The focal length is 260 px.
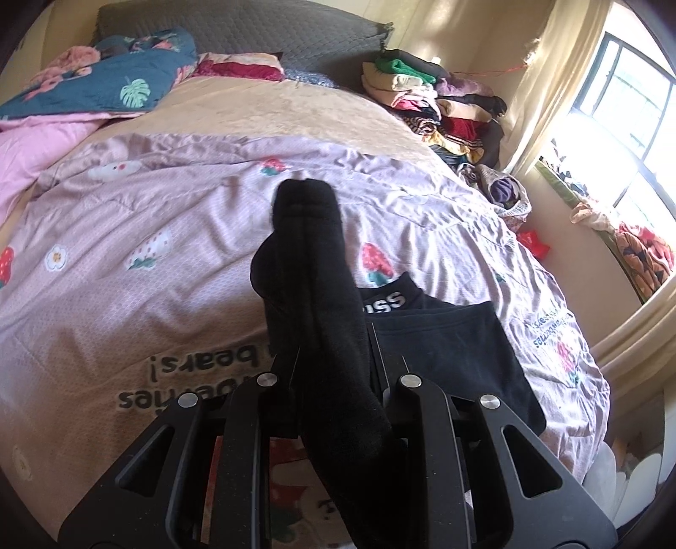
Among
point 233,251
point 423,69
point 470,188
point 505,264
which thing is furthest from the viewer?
point 423,69

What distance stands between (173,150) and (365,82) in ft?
5.40

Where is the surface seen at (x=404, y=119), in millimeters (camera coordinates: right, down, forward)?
(393, -886, 1323)

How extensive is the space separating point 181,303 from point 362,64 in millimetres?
1933

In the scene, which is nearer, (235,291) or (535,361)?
(235,291)

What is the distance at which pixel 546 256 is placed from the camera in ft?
4.46

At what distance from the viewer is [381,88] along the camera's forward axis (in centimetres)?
132.1

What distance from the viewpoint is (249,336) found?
0.23 m

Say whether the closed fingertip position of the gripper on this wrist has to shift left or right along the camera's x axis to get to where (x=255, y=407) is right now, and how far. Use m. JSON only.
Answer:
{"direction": "left", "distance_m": 0.024}

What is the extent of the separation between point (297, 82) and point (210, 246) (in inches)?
55.27

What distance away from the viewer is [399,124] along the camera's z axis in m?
1.07

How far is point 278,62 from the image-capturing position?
1.22m

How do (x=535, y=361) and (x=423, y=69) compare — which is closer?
(x=535, y=361)

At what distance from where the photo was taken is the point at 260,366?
20.9cm

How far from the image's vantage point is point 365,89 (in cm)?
150.2

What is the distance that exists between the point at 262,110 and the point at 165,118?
0.31 meters

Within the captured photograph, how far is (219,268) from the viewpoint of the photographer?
26.0cm

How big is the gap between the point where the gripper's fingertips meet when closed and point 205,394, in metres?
0.14

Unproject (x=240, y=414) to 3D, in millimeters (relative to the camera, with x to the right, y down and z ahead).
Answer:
(-27, 41, 61)

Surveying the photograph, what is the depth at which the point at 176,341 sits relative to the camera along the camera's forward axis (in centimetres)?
19.5

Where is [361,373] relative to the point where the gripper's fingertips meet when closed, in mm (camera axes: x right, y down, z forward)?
(8, 0, -48)

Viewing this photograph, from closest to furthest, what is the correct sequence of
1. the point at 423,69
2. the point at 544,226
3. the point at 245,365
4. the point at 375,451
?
the point at 375,451 → the point at 245,365 → the point at 423,69 → the point at 544,226

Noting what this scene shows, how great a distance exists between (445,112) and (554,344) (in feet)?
4.99

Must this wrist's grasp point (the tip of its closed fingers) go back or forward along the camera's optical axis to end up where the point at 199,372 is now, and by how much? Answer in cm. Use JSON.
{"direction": "forward", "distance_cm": 5.5}

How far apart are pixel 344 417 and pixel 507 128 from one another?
81.27 inches

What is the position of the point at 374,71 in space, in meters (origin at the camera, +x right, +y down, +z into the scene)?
(0.244, -1.310, 1.346)

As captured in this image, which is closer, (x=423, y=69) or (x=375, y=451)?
(x=375, y=451)
